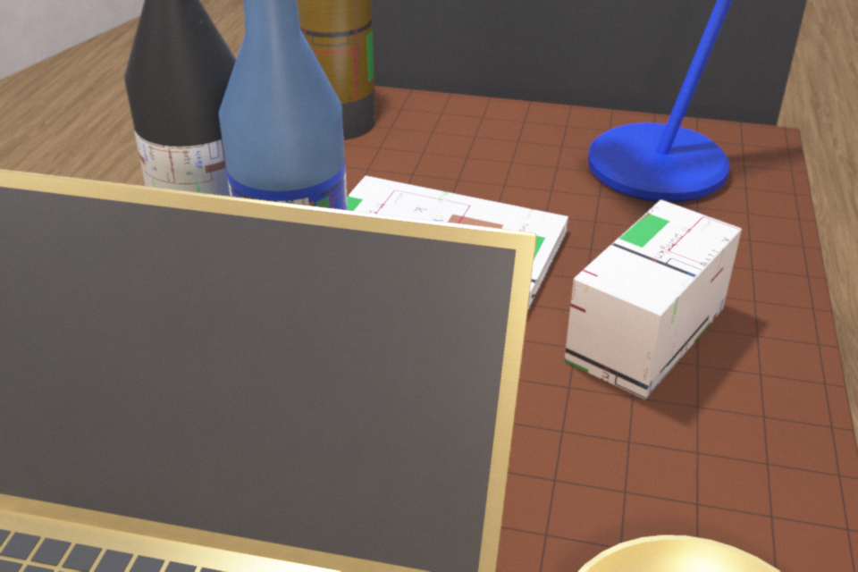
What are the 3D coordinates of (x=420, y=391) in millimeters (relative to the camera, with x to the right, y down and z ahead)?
(-4, 56, 510)

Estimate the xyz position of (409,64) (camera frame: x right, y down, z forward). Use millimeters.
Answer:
(-25, -289, 1256)

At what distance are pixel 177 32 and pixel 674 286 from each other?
1.182ft

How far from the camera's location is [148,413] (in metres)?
0.54

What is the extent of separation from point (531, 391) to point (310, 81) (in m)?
0.26

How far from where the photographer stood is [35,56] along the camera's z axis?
3056mm

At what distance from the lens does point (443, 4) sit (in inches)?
47.19

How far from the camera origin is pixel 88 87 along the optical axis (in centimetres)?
292.5

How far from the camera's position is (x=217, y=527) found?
541 millimetres

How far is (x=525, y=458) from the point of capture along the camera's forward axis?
61.5cm

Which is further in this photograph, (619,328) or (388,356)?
(619,328)

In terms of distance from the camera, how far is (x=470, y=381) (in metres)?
0.50

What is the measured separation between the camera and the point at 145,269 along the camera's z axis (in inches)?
20.89

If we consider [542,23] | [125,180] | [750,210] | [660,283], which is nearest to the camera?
[660,283]

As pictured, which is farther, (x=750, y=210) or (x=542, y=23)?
(x=542, y=23)

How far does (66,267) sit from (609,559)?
34.1 centimetres

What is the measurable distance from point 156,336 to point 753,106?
891mm
